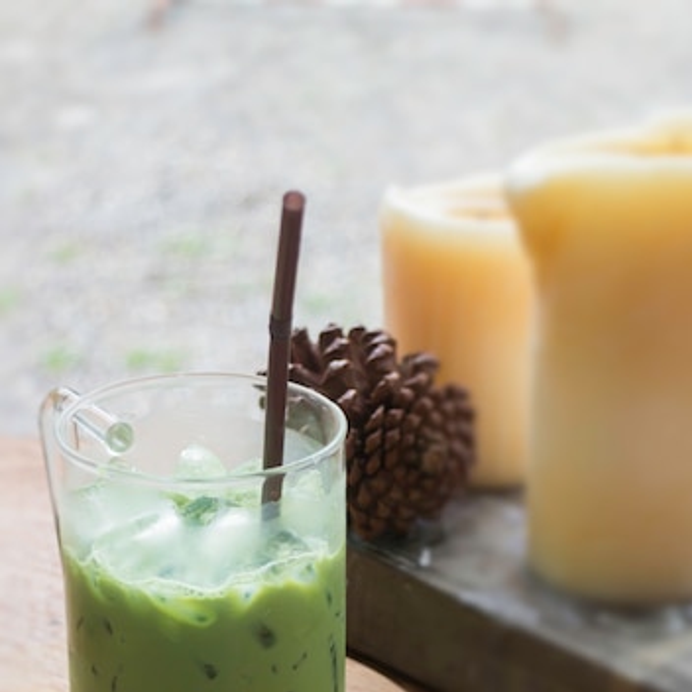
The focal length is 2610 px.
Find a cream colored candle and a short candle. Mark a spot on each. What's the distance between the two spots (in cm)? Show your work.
Cream colored candle: pixel (647, 350), depth ≈ 76.2 cm
Short candle: pixel (462, 305), depth ≈ 82.8 cm
Offset across the image ≈ 5.7 cm
Depth offset = 82.8 - 76.2 = 6.6 cm
Total distance = √(offset across the image² + depth offset²) = √(5.7² + 6.6²) = 8.7 cm
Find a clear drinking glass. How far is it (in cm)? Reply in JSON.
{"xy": [201, 598], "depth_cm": 68.9}
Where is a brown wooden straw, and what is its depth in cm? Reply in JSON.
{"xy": [282, 341], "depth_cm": 68.4}
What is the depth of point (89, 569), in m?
0.701
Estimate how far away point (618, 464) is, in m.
0.781
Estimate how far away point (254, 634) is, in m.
0.696
